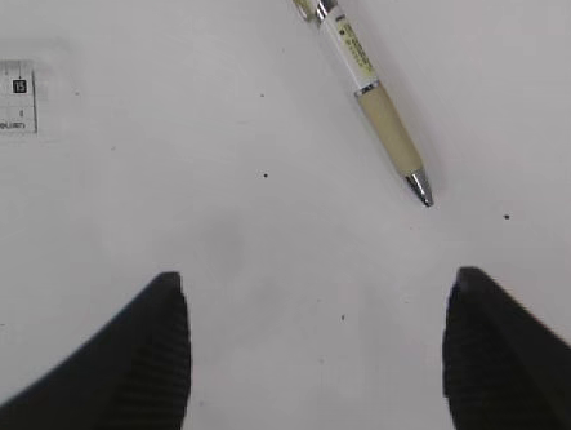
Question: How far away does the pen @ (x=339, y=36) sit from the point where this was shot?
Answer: roughly 24.0 centimetres

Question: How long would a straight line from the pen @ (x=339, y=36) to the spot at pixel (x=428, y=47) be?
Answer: roughly 3.8 centimetres

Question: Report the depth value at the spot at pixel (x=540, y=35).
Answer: roughly 24.5 centimetres

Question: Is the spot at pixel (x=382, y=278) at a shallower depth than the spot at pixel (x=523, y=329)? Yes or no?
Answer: no

